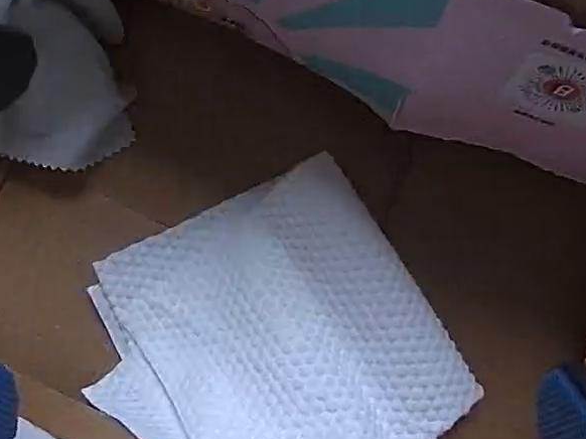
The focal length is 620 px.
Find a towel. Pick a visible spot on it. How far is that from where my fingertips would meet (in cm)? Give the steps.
Where the fingertips would meet: at (276, 362), depth ≈ 12.9 cm
Towel: at (290, 368), depth ≈ 18.4 cm
Ahead = object depth - fingertip depth = 18.4 - 12.9 = 5.5 cm
Right of the fingertips ≈ 0.5 cm
Down from the fingertips ≈ 1.7 cm
Total distance = √(ahead² + right² + down²) = √(5.5² + 0.5² + 1.7²) = 5.8 cm
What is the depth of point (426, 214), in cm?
20.6
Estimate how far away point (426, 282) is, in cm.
20.1
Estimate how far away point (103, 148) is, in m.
0.219
